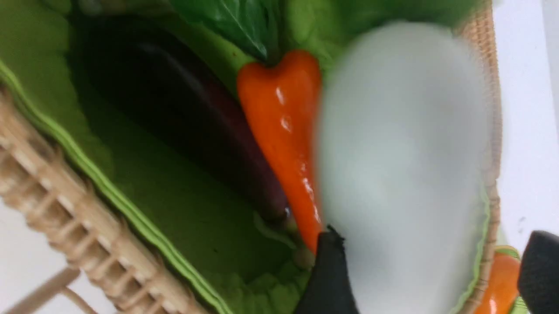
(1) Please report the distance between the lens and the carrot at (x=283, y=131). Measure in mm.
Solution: Roughly 204 millimeters from the viewpoint.
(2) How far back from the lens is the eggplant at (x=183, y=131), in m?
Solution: Its depth is about 0.197 meters.
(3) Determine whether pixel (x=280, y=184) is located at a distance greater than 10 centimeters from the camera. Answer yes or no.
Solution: Yes
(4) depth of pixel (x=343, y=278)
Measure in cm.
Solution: Around 8.7 centimeters.
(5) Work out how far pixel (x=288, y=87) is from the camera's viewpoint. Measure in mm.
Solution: The camera is 197 millimeters from pixel (x=288, y=87).
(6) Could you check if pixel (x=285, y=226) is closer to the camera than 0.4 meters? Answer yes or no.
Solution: Yes
